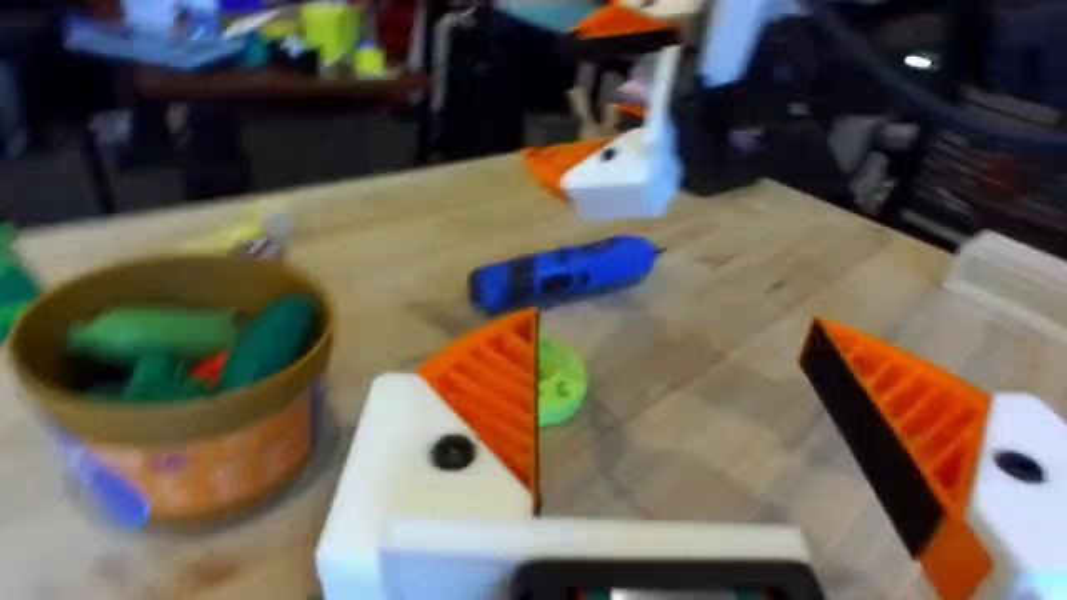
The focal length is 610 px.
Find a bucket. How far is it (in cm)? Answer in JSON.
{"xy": [175, 464], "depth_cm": 27.0}
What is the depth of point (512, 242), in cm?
65.0
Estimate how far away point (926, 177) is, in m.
1.787
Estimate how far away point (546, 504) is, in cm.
36.5
